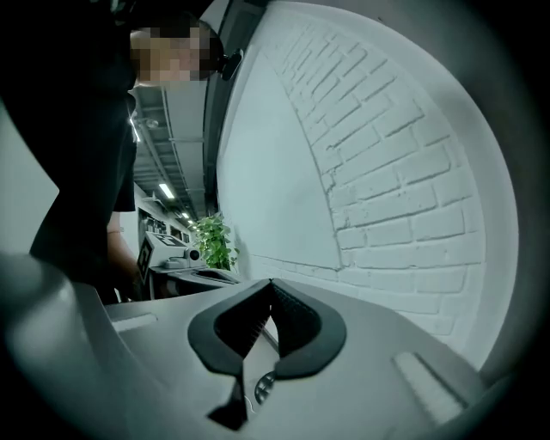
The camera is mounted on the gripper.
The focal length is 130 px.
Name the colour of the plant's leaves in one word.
Green
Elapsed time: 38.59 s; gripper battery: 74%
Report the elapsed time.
38.59 s
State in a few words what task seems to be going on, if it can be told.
Unclear; a person stands near equipment
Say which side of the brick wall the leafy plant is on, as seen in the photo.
To the left of the brick wall
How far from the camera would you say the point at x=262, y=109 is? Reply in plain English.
The point at x=262, y=109 is at a depth of 2.3 ft.
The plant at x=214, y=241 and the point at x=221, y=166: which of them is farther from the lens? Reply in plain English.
Looking at the plant at x=214, y=241 and the point at x=221, y=166, the one further back is the point at x=221, y=166.
